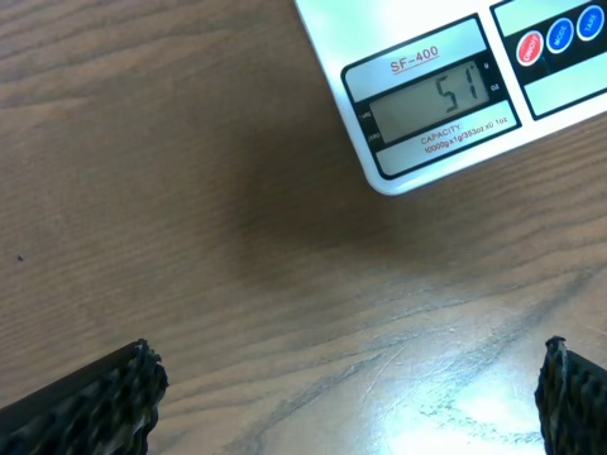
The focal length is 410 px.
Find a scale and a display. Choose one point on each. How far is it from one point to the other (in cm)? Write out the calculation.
Scale: pixel (464, 76), depth ≈ 18.4 cm
Display: pixel (447, 94), depth ≈ 18.4 cm
Offset across the image ≈ 1.1 cm
Depth offset = 18.4 - 18.4 = 0.0 cm
Distance = √(offset across the image² + depth offset²) = √(1.1² + 0.0²) = 1.1 cm
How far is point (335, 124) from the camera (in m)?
0.20
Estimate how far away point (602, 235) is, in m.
0.19
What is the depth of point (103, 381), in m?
0.08
